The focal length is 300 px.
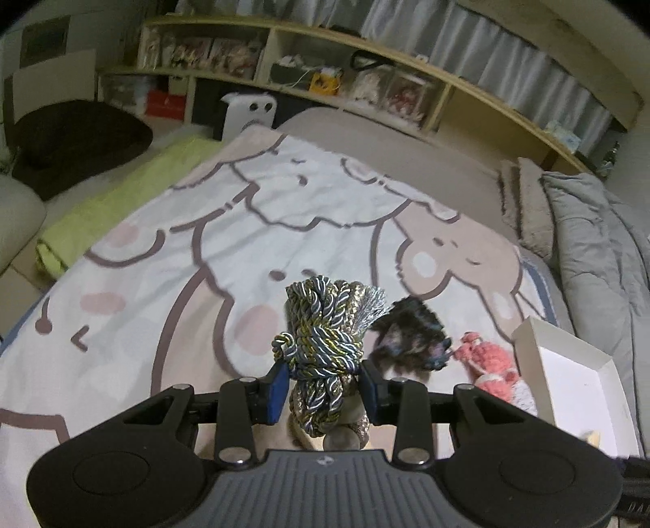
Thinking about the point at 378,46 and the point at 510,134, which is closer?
the point at 378,46

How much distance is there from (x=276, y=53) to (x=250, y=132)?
71.6 centimetres

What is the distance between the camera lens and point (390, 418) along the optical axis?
102mm

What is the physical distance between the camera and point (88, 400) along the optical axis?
0.578 ft

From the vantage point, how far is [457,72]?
97.6cm

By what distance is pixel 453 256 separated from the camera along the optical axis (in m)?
0.524

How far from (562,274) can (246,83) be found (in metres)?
1.298

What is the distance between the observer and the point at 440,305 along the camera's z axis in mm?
421

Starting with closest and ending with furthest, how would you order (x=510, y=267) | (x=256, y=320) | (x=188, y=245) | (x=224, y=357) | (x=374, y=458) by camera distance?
(x=374, y=458) → (x=224, y=357) → (x=256, y=320) → (x=188, y=245) → (x=510, y=267)

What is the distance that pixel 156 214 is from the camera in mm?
337

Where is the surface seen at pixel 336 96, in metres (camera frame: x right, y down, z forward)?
(0.053, -0.805, 1.028)

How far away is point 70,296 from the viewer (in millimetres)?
215

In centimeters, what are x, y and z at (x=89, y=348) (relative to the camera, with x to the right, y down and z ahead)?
(-20.2, 4.5, 20.2)

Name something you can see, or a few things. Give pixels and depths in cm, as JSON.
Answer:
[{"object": "cartoon-print blanket", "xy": [163, 251], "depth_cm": 30.4}]

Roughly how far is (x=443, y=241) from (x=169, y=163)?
691 millimetres

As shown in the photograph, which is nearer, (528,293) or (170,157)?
(528,293)

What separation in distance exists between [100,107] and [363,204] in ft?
3.191

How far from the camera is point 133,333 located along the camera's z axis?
232 mm
